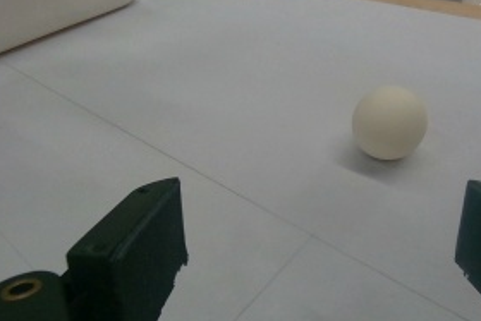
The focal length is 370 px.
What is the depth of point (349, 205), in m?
0.190
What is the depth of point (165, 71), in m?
0.312
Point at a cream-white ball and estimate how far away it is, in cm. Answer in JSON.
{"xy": [389, 117], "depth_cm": 18.7}
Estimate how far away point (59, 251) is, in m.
0.180
